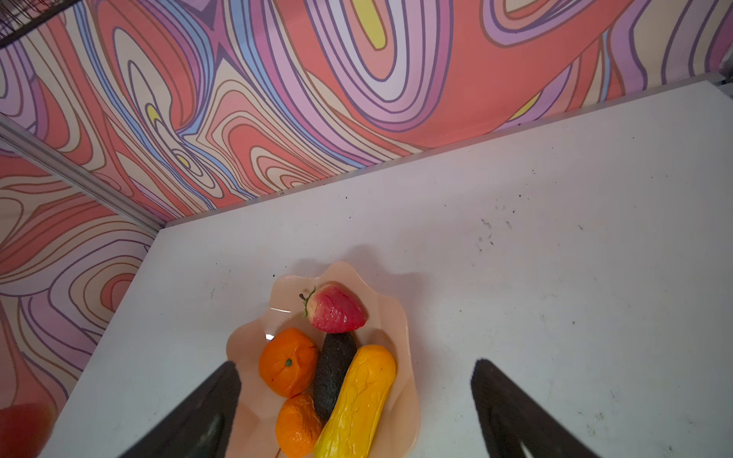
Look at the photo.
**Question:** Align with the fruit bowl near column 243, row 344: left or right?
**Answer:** left

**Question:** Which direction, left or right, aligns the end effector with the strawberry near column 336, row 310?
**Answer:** left

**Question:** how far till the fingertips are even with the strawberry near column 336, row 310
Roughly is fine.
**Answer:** 17 cm

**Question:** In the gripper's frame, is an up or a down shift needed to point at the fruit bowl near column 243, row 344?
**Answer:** down

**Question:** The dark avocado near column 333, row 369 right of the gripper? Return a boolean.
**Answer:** false

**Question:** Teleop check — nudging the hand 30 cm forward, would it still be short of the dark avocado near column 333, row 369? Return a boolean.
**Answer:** false

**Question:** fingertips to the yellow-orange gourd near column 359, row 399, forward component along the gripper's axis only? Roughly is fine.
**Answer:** 9 cm

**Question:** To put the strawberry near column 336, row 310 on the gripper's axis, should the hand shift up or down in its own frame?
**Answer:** down

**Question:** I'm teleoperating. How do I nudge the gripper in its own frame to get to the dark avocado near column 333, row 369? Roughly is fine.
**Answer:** 2 cm left, 17 cm down, 13 cm forward

